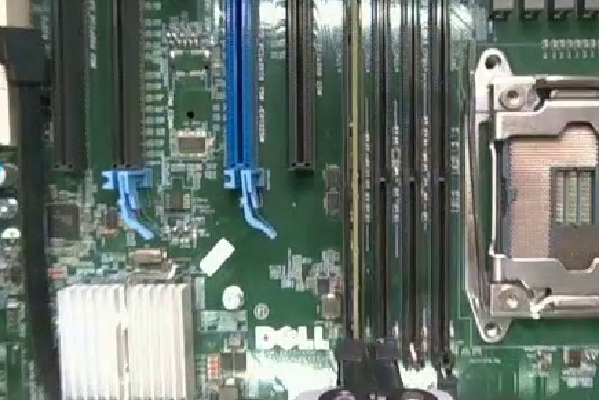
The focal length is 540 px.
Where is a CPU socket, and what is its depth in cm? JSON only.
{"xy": [573, 166], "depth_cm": 19.0}
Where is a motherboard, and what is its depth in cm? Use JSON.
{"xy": [362, 97], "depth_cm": 19.1}
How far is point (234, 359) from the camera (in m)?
0.20
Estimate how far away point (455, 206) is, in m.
0.19
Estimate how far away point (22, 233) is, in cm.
18.8
